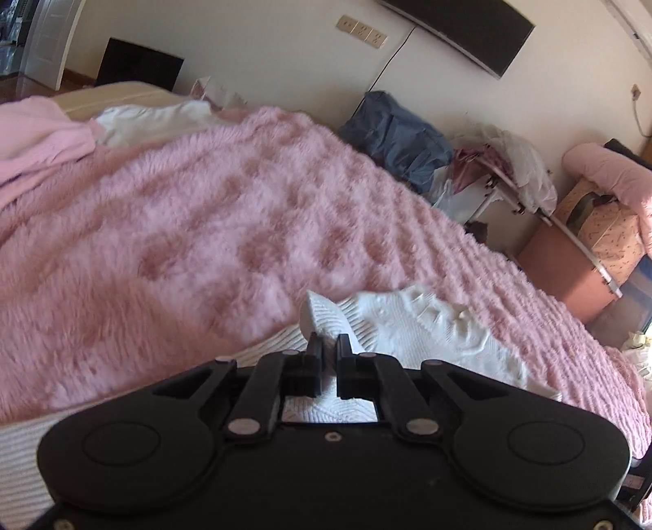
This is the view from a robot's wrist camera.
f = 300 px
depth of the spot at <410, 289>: 0.39 m.
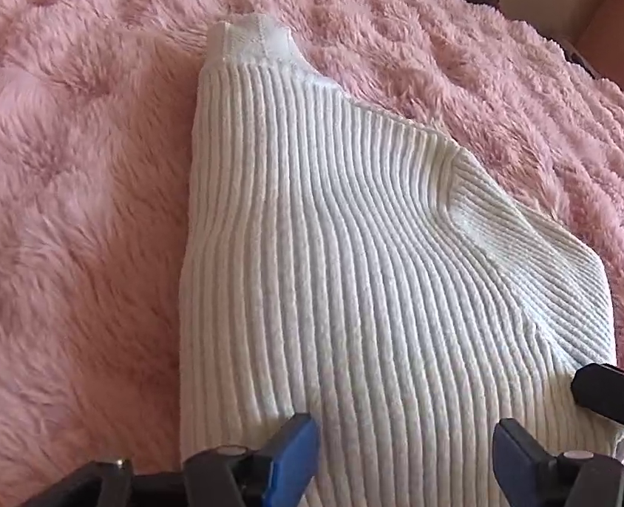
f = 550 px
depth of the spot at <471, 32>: 0.61 m.
